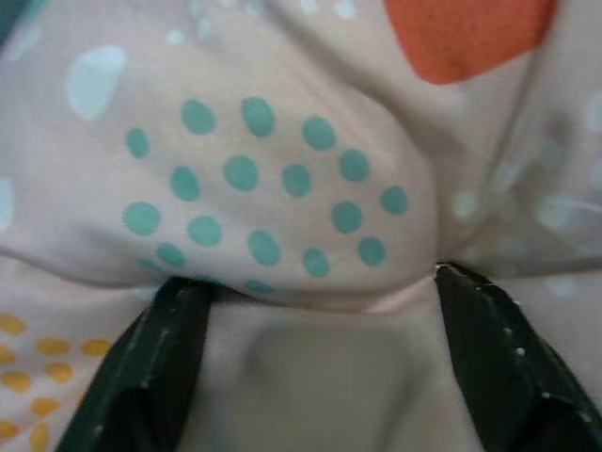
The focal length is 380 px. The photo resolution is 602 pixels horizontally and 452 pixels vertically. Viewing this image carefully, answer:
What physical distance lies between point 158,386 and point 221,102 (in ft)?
0.17

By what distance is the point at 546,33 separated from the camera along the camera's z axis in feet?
0.23

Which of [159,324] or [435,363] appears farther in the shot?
[435,363]

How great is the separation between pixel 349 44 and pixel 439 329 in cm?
7.2

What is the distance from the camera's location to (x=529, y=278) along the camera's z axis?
9.8cm

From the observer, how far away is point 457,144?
0.08 meters

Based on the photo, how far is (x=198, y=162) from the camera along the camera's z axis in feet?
0.24

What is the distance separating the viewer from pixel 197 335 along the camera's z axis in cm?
8.7

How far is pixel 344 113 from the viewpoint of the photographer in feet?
0.25

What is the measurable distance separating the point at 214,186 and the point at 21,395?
7.3cm

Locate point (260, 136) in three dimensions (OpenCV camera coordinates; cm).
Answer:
(-0.8, -1.7, 7.3)

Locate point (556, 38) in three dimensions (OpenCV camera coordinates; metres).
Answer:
(0.047, -0.034, 0.070)

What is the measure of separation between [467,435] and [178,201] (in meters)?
0.08

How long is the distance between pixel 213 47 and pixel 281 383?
75 mm

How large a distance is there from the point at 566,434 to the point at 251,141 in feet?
0.25

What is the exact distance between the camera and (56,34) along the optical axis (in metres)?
0.07

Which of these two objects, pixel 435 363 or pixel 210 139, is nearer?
pixel 210 139

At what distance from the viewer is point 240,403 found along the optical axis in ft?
0.29

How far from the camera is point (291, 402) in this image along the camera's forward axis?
92mm

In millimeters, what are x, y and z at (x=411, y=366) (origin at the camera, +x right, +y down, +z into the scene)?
(28, 36, 97)

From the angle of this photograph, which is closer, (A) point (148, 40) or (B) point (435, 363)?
(A) point (148, 40)
